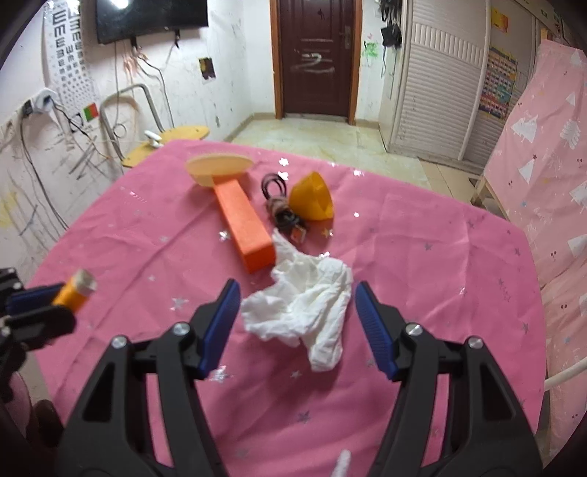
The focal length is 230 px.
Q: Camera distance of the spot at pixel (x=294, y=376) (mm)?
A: Approximately 116 mm
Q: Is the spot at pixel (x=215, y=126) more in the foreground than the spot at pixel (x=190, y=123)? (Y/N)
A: N
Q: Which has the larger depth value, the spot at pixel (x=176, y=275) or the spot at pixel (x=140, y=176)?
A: The spot at pixel (x=140, y=176)
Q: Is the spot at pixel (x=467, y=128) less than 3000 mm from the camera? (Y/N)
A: Y
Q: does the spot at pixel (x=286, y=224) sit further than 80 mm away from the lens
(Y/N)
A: Y
